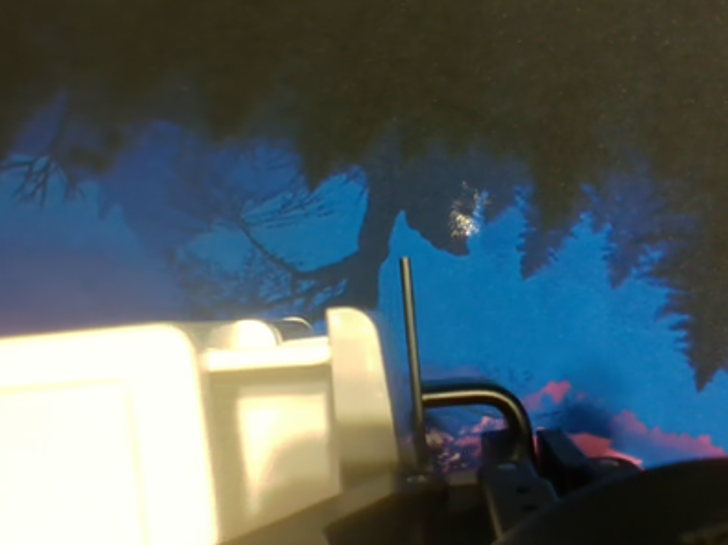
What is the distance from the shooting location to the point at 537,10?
14.98 inches

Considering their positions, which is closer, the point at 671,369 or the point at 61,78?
the point at 671,369

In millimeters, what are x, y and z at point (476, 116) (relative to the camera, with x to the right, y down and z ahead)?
(52, -72, 380)

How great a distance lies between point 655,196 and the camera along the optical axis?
37.3 cm

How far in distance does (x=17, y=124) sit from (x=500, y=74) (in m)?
0.225

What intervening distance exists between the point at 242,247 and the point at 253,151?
0.045m

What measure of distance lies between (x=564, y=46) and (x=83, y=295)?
0.249 meters

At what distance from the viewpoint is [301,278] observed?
0.382 metres

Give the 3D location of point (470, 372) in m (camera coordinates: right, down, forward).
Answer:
(0.048, 0.045, 0.375)

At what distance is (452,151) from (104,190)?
0.162m

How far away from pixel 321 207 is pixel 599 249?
128mm

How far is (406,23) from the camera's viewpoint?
384 millimetres

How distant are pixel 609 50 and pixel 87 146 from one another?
24.5 cm

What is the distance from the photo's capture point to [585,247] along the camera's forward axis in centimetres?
37.5

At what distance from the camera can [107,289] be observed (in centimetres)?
38.7

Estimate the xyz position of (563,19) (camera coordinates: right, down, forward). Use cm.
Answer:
(9.2, -11.7, 37.9)

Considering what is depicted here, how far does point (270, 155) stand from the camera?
1.264ft

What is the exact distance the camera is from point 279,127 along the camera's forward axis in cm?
38.6

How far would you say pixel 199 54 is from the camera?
1.279 ft
